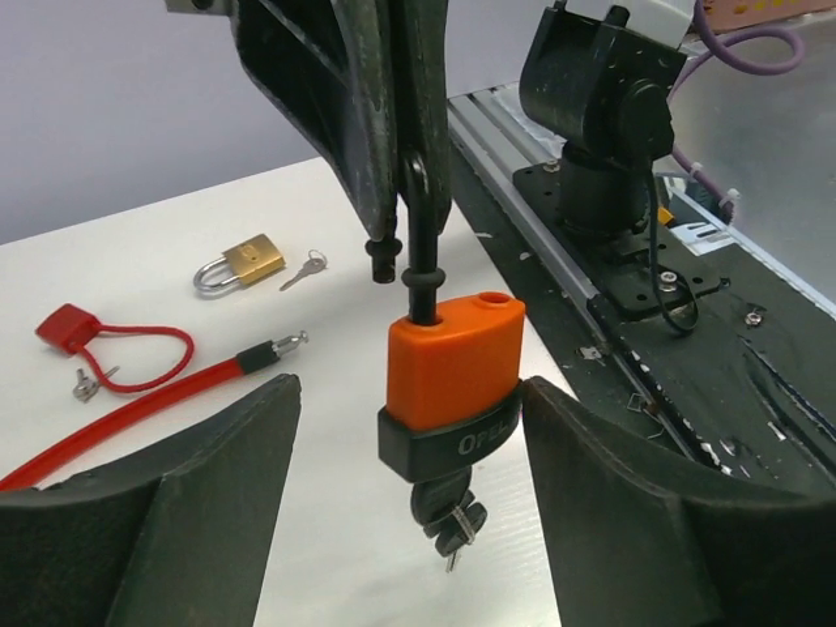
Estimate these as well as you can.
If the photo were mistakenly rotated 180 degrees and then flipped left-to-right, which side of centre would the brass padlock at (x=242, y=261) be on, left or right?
left
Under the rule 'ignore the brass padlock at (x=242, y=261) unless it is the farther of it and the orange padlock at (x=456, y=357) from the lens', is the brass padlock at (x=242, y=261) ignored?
no
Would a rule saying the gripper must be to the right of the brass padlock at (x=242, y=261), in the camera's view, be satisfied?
yes
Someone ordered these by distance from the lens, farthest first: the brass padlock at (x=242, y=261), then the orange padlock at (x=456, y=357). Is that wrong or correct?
correct
